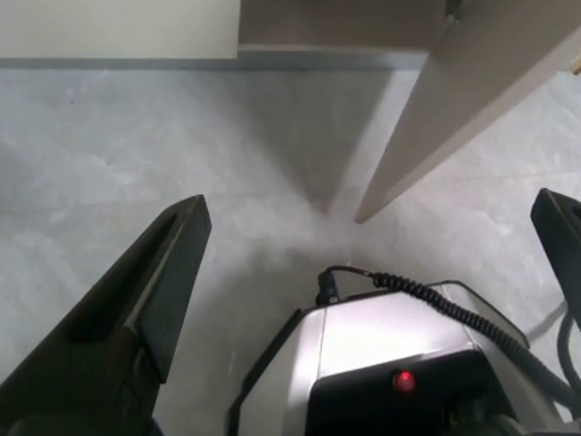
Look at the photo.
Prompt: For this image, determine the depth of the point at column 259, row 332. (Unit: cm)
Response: 80.7 cm

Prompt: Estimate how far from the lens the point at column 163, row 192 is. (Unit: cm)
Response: 85.0 cm

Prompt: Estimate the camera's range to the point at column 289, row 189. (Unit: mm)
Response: 883 mm

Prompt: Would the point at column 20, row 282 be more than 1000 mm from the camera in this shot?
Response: no

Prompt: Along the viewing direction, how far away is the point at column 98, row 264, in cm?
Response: 80.5 cm

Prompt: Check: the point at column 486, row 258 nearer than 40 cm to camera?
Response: no

